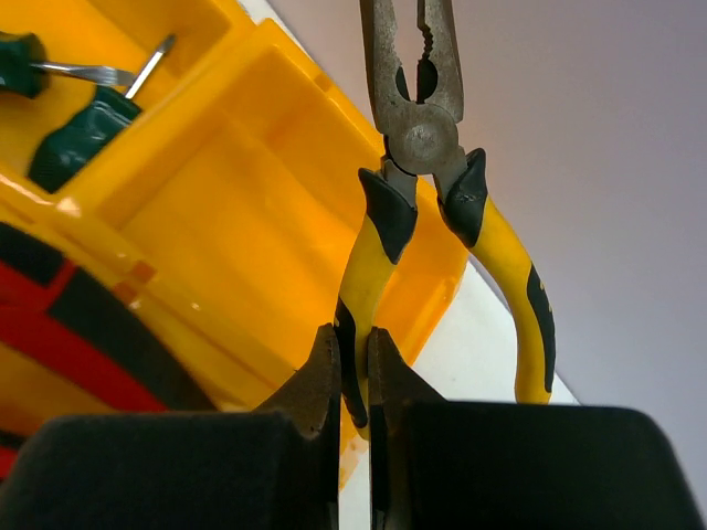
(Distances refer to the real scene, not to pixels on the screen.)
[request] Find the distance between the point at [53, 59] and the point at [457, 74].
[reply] 8.2 in.
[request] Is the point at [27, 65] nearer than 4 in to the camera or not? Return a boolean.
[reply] False
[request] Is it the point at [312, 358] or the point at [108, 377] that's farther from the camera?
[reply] The point at [108, 377].
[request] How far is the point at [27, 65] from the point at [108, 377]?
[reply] 5.6 in.
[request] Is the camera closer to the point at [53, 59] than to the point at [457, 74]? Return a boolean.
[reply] False
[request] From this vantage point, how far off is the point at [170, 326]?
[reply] 6.0 in.
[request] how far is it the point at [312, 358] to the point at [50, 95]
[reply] 7.5 in.
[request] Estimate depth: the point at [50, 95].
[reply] 7.9 in.
